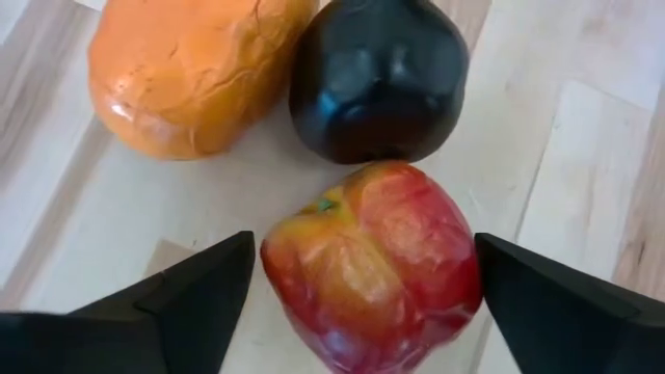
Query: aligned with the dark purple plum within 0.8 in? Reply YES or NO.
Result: NO
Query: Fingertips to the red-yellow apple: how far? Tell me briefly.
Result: Around 0.9 in to the red-yellow apple.
